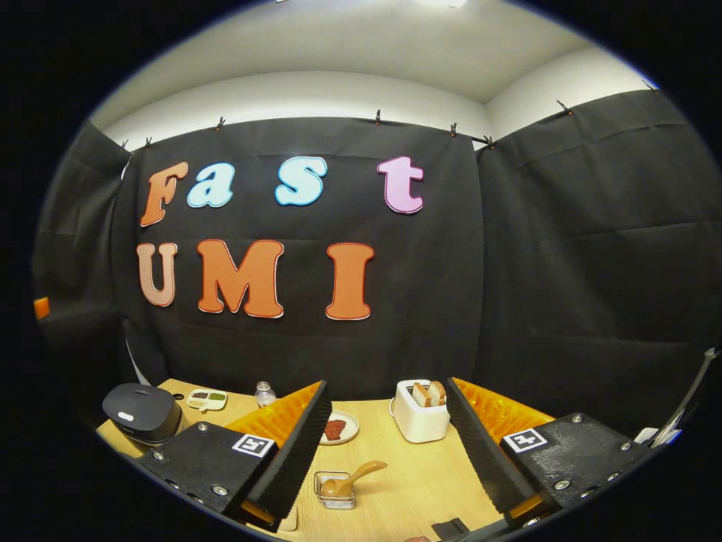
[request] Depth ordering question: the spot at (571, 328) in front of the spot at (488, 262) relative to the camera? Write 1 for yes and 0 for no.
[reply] 1
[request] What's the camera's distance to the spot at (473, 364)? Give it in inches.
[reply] 35.4 in.
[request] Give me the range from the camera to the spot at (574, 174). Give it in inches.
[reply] 19.4 in.
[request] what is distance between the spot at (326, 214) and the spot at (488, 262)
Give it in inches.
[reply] 26.8 in.
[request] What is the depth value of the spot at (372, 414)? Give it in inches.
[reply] 26.9 in.
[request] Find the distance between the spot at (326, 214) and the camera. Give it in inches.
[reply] 32.6 in.
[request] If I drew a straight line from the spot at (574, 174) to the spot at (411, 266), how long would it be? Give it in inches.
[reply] 28.6 in.
